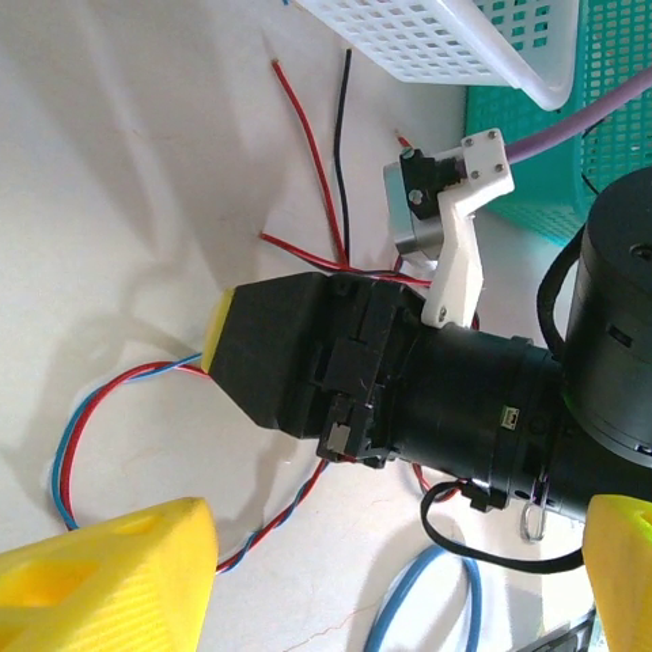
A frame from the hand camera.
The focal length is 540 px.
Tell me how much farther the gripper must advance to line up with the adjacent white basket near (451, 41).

0.215 metres in the pointing direction.

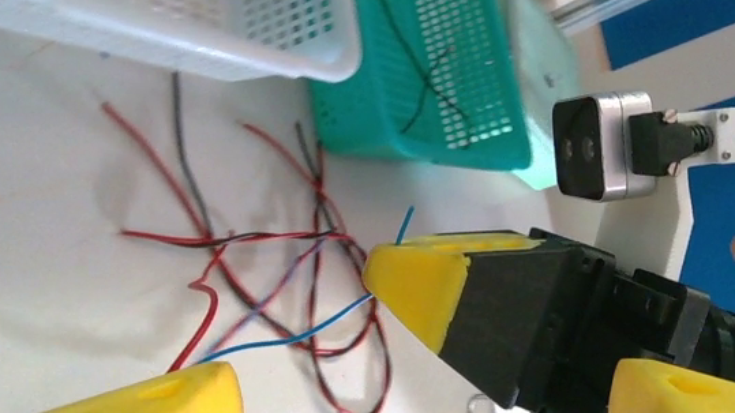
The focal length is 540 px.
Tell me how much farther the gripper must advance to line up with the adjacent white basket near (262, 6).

0.379 metres in the pointing direction.

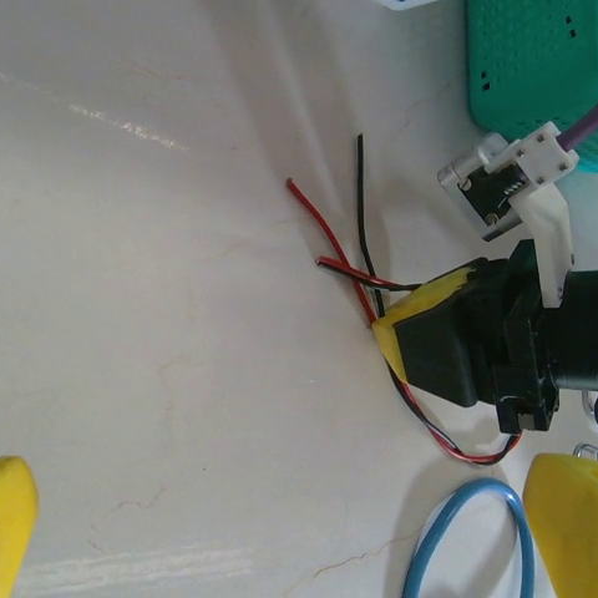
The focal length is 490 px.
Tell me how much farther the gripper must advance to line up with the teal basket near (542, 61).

0.278 metres in the pointing direction.

